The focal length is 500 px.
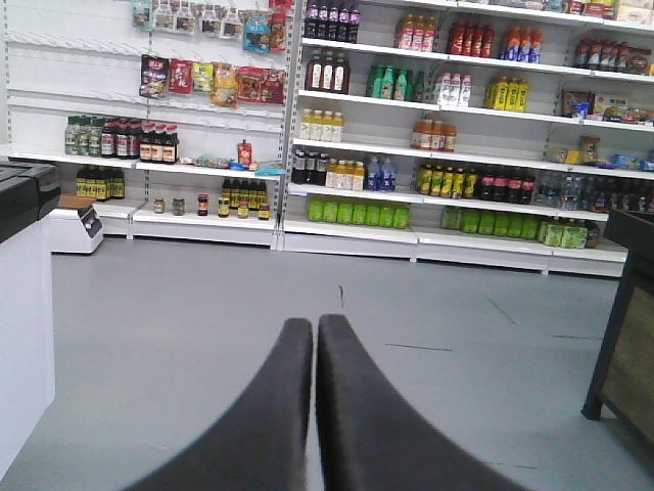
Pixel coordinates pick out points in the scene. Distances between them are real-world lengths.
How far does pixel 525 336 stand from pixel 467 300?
1.322 ft

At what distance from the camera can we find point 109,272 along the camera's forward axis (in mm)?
2576

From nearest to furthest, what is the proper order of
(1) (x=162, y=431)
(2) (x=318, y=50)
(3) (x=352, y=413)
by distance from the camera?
(3) (x=352, y=413) < (1) (x=162, y=431) < (2) (x=318, y=50)

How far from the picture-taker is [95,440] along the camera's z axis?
4.654ft

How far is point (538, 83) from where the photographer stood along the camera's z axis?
3397 mm

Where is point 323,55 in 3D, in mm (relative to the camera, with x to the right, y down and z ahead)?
(41, -1014, 3063)

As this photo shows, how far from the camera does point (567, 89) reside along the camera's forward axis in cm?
340.2

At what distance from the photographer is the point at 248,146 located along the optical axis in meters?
3.384

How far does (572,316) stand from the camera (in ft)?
8.842

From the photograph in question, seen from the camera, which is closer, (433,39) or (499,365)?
(499,365)

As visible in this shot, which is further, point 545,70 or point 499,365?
point 545,70

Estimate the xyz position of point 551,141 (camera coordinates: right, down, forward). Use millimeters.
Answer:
(1618, -566, 3520)

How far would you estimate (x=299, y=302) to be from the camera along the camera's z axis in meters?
2.469

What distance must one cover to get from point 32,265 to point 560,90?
342.7 cm

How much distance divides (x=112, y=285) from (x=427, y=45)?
225.8cm

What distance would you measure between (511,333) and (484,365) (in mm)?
400

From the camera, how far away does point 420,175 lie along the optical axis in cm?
341.2

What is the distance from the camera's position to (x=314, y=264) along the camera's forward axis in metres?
3.038

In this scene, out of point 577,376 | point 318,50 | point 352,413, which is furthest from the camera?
point 318,50

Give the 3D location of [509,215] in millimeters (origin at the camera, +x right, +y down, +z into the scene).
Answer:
(1321, -57, 3488)

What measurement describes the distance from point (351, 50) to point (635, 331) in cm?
221.2

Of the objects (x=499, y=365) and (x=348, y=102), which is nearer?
(x=499, y=365)

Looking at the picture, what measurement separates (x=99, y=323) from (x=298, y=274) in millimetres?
1105
